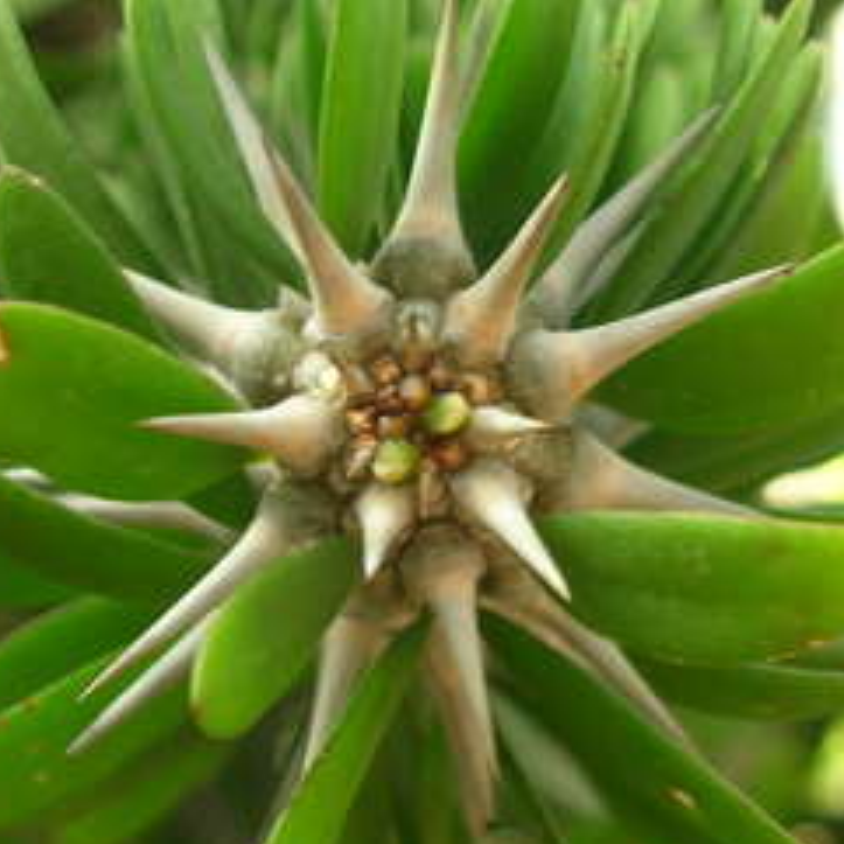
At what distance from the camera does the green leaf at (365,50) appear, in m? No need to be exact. 0.15
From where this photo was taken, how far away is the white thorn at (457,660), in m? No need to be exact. 0.15
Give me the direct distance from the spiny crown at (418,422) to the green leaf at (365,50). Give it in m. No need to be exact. 0.02
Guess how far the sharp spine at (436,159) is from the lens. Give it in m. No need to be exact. 0.15
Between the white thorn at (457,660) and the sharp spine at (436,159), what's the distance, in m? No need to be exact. 0.03
